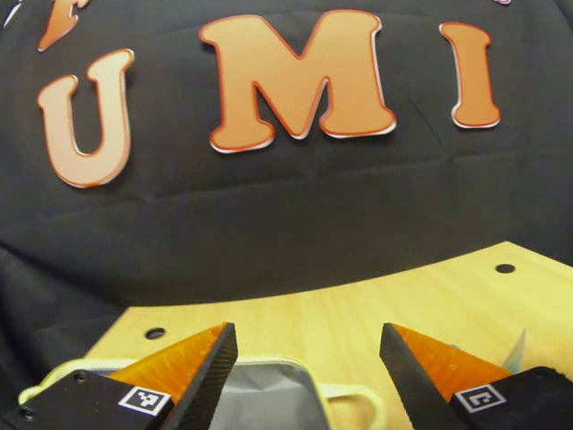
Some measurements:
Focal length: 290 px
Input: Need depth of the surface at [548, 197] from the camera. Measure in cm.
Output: 61.2
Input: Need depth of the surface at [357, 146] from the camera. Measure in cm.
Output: 57.1
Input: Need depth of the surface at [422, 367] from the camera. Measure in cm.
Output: 9.1
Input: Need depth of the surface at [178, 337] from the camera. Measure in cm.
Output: 56.1
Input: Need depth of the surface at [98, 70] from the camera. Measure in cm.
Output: 47.9
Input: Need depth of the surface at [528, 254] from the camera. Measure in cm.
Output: 57.8
